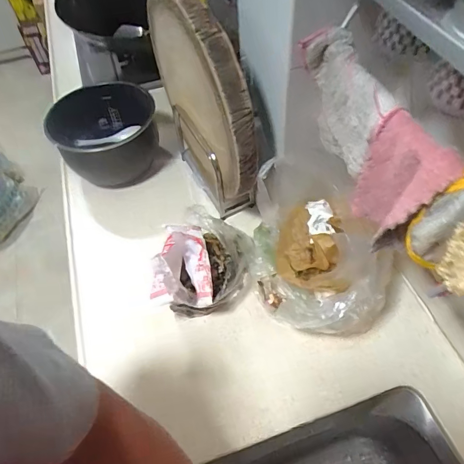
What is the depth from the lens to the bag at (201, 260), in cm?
68.8
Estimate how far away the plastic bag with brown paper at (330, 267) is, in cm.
66.5
